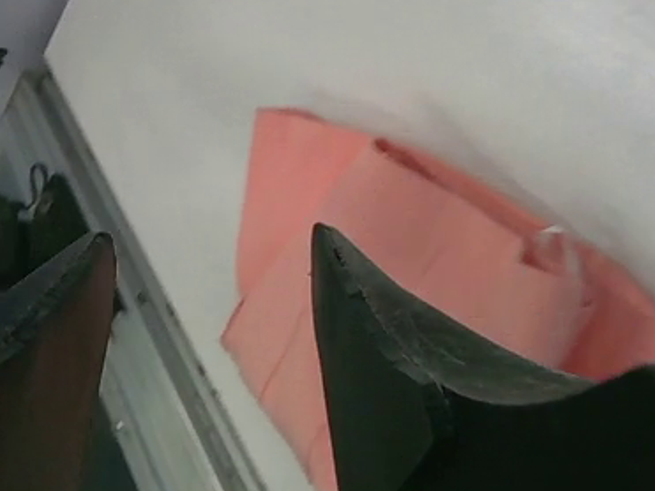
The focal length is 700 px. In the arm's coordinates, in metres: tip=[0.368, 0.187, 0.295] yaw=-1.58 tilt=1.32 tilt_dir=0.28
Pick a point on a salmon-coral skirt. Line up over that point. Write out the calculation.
Salmon-coral skirt: at (428, 235)
Spot straight below the gripper: (633, 309)
Offset right in the picture ≈ -0.090 m
Offset up in the picture ≈ 0.046 m
Picture right, in the arm's axes = (cos(yaw), sin(yaw)) = (cos(-1.58), sin(-1.58)) = (-0.009, -1.000)
Picture up, in the arm's axes = (-sin(yaw), cos(yaw)) = (1.000, -0.009)
Move = offset right · picture right + offset up · picture up = -0.090 · (-0.009, -1.000) + 0.046 · (1.000, -0.009) = (0.047, 0.090) m
Goal = tip + move = (0.368, 0.187) + (0.047, 0.090) = (0.415, 0.277) m
Distance to move = √(0.047² + 0.090²) = 0.102 m
Lined up before the move (within 0.02 m)? 0.102 ≥ 0.02, so no
